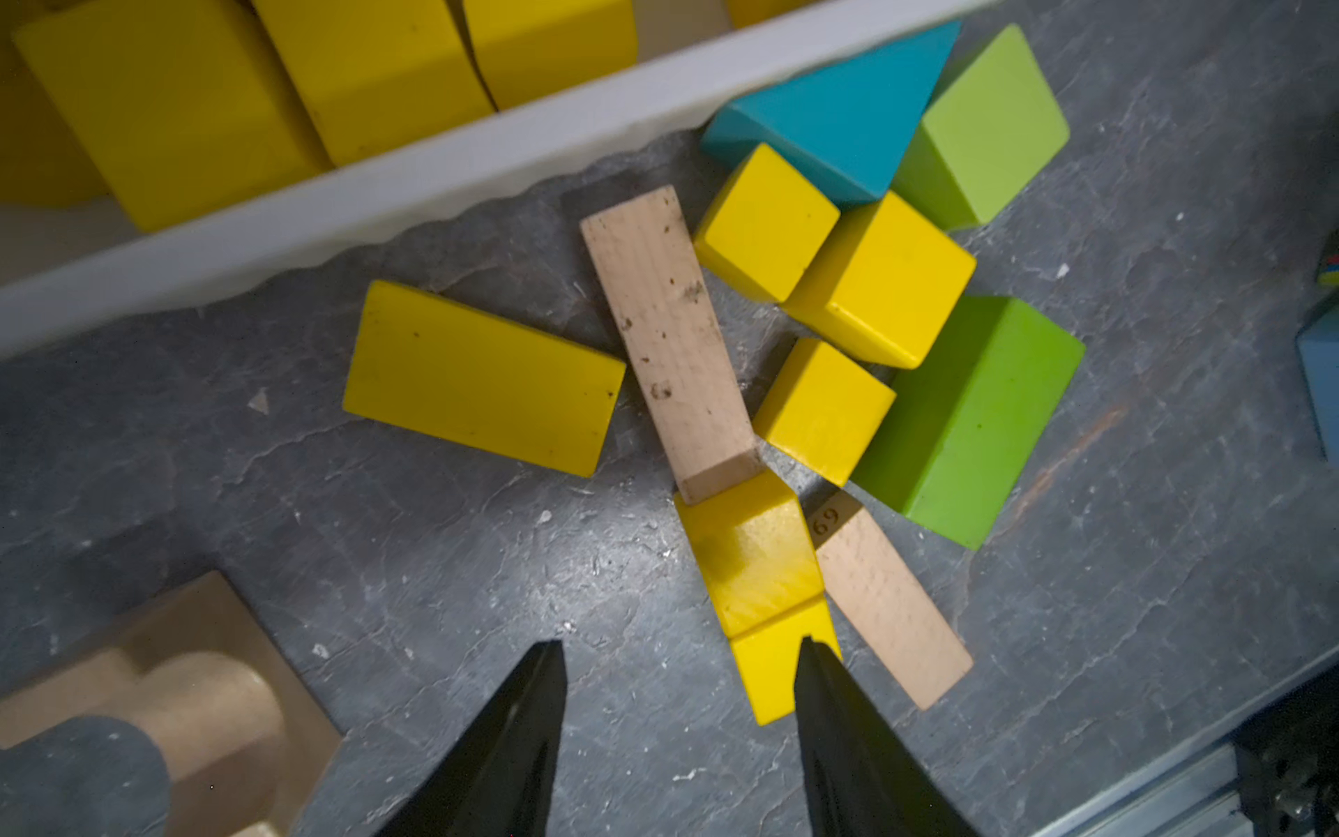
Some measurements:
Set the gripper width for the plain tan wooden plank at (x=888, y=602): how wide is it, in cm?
2.5
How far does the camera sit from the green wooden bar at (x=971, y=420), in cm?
12.3
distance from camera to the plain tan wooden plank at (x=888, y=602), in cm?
14.7
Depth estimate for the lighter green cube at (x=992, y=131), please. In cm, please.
10.7
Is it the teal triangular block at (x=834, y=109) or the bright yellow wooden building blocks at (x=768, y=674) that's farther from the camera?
bright yellow wooden building blocks
